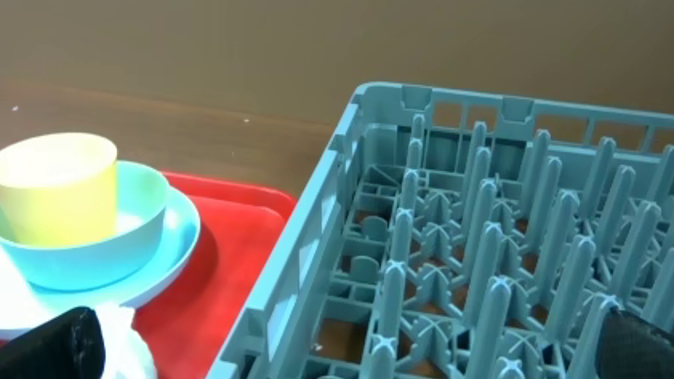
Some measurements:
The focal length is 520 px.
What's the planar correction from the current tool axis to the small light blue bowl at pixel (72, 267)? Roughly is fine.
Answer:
18 centimeters to the left, 14 centimeters down
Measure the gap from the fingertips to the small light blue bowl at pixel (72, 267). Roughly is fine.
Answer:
29 centimeters
